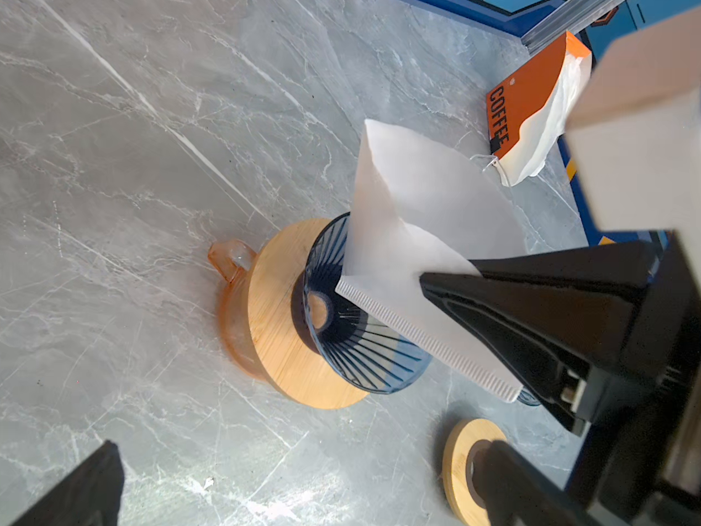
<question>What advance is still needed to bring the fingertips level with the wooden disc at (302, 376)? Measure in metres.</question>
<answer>0.112</answer>
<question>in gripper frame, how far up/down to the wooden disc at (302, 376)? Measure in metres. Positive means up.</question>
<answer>-0.081</answer>
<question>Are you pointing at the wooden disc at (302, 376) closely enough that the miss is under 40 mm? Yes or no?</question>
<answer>no</answer>
